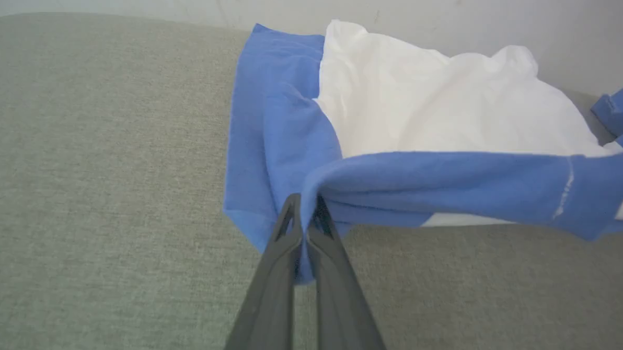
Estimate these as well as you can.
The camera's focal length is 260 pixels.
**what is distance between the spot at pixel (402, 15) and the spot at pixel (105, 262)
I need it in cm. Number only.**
51.1

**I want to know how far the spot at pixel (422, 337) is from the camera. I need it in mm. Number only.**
137

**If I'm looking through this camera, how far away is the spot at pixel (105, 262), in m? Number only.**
0.134

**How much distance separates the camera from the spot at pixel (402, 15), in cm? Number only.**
43.2

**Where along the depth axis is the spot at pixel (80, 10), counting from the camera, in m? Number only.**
0.424

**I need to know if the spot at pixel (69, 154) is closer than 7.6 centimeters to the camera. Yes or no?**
no

